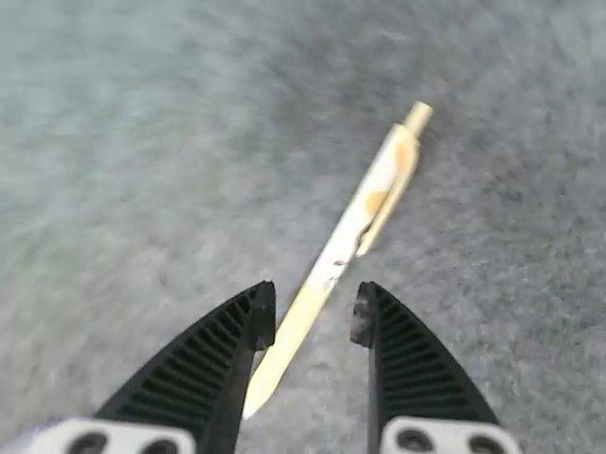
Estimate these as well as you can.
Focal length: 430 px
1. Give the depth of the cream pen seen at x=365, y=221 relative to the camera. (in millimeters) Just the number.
175
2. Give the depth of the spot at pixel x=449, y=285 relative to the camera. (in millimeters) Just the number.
172
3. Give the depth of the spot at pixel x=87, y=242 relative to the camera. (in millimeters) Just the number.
198
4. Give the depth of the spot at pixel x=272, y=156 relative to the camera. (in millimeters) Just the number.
179
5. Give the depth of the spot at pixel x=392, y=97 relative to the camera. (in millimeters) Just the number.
168
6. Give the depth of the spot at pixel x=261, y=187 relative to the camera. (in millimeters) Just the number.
181
